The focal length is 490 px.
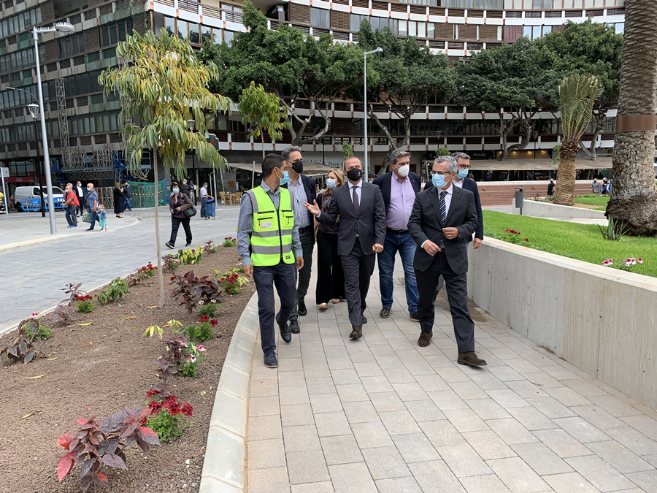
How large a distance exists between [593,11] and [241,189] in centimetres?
4260

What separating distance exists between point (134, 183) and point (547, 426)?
36245mm

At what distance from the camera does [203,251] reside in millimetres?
11055

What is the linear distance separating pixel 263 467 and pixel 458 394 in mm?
1785

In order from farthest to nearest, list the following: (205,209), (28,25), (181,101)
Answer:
(28,25), (205,209), (181,101)

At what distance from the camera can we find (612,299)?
4043 millimetres

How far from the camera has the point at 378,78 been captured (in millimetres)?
36844

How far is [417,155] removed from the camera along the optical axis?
2119 inches

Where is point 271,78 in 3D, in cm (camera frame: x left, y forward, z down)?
(381, 3312, -1130)

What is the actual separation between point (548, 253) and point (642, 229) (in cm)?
342

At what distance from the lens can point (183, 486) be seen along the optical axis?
2.66m

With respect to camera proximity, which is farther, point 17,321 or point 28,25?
point 28,25

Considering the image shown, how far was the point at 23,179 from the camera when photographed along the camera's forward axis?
48938mm

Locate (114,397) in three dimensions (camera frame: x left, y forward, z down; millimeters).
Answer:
(1591, 3656, 1122)

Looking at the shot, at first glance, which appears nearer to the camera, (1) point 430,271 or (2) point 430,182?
(1) point 430,271

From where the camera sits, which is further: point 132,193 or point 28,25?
point 28,25

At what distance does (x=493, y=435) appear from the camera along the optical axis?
338cm

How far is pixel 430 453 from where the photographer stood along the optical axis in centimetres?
316

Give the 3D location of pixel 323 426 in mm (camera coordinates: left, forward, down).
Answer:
(34, 3572, 1303)

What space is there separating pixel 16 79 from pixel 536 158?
177 feet

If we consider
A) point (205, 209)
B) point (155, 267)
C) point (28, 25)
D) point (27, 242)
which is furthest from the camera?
point (28, 25)

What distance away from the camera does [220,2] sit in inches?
1602

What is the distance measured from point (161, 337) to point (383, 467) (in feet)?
7.95
